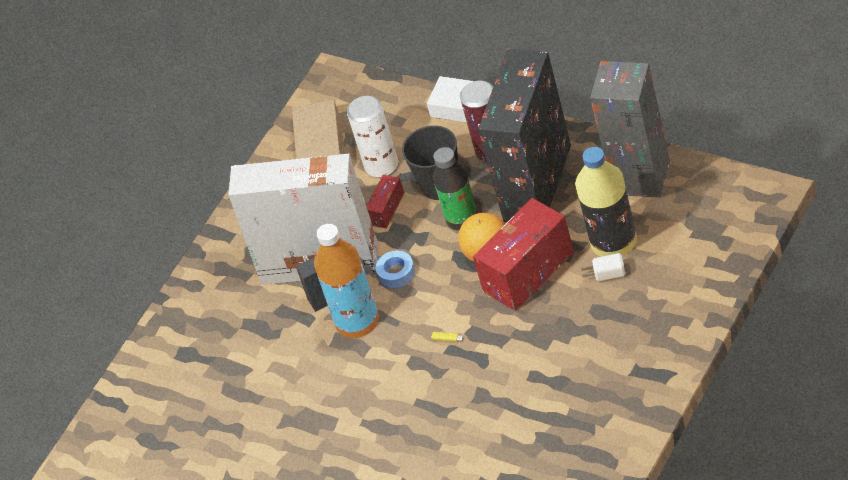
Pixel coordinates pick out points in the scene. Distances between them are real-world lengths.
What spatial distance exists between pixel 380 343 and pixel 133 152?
1.399 m

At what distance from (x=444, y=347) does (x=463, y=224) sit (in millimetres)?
192

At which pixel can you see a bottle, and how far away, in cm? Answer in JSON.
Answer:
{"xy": [453, 189], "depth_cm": 499.8}

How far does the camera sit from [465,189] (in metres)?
5.013

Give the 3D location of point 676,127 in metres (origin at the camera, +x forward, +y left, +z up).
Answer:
(6.017, -0.446, 0.198)

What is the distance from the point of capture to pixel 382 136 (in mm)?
5104

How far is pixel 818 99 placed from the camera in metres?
5.994

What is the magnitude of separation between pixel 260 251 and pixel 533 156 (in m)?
0.427

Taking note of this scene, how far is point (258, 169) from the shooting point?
494.1 cm

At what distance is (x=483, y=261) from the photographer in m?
4.908

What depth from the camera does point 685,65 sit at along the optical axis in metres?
6.108

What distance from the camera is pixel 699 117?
6021 mm

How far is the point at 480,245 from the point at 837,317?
0.939 metres

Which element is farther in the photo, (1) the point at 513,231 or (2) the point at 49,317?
(2) the point at 49,317

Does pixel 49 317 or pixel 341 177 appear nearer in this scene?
pixel 341 177

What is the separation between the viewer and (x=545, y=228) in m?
4.925

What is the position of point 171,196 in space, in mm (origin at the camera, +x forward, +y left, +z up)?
(6149, 455, 78)
